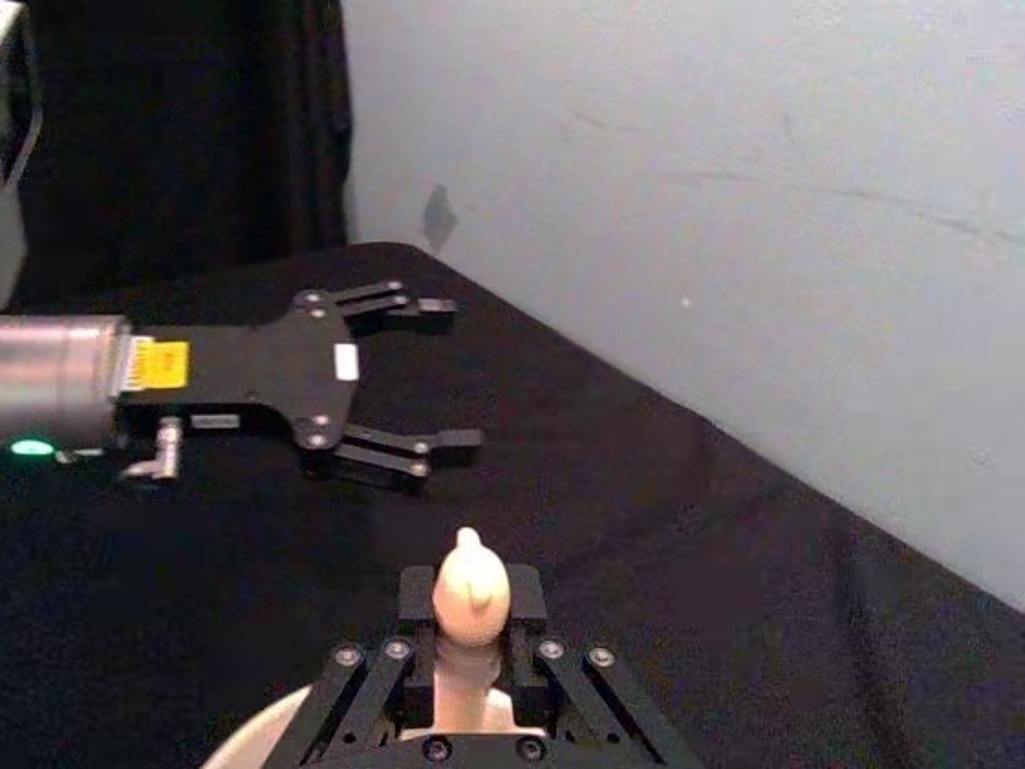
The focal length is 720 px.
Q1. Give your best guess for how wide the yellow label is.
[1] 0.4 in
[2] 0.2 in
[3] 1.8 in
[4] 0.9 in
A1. [4]

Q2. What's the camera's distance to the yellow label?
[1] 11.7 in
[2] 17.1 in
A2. [1]

